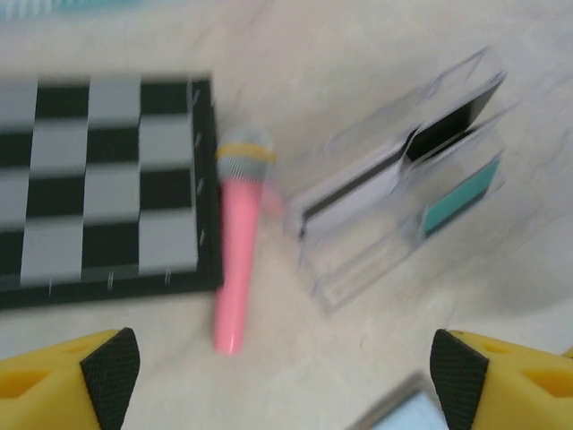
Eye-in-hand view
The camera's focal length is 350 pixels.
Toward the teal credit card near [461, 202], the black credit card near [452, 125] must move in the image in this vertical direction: down.
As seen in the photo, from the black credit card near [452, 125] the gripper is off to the left.
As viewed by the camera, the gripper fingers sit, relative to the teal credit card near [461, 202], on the left.
